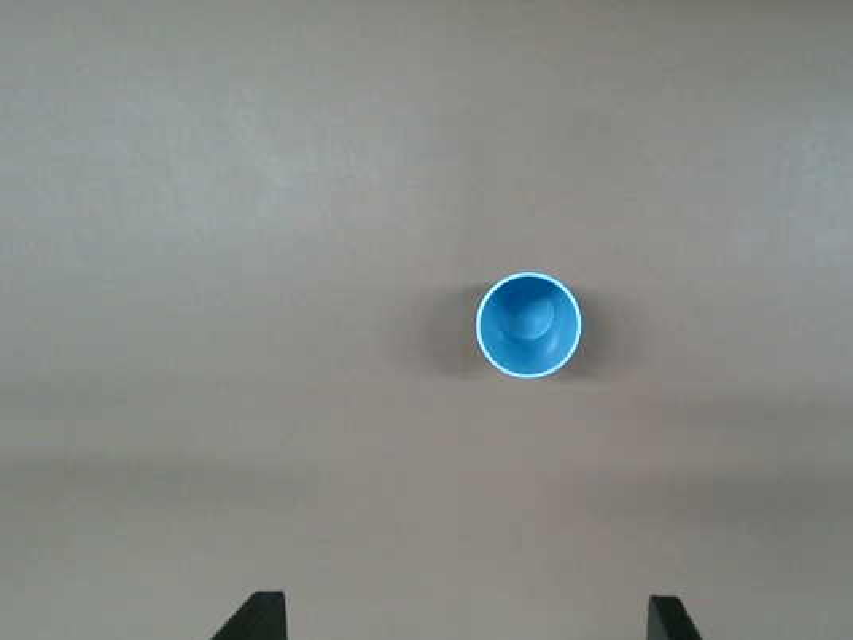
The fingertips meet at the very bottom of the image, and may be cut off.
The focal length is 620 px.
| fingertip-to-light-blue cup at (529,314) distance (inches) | 16.3 |
